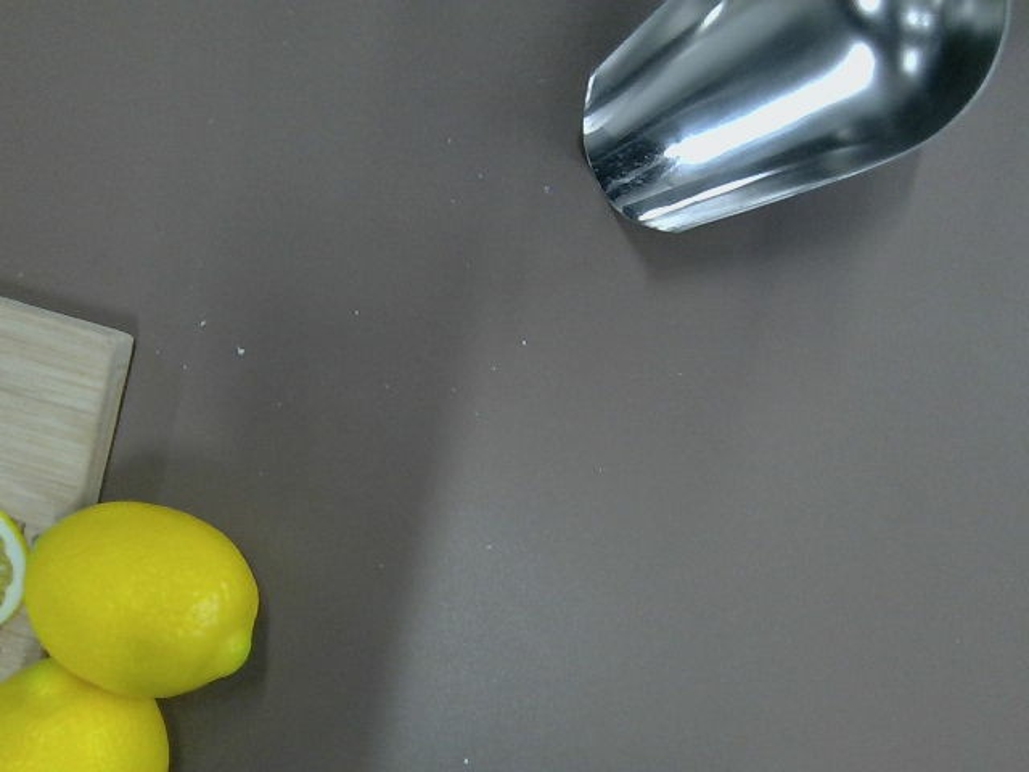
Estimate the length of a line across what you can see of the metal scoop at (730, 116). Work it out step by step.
Real size: about 13.2 cm
Edges: (582, 116), (957, 116)
Size in pixels = 957 - 582 = 375 px
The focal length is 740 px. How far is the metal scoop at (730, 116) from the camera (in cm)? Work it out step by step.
Depth = focal length * real size / size in pixels = 740 * 13.2 / 375 = 26.0 cm
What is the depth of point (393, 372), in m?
0.312
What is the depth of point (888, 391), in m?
0.302
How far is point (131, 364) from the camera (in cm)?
31.7
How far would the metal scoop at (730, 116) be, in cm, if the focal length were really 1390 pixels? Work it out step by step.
Depth = focal length * real size / size in pixels = 1390 * 13.2 / 375 = 48.9 cm
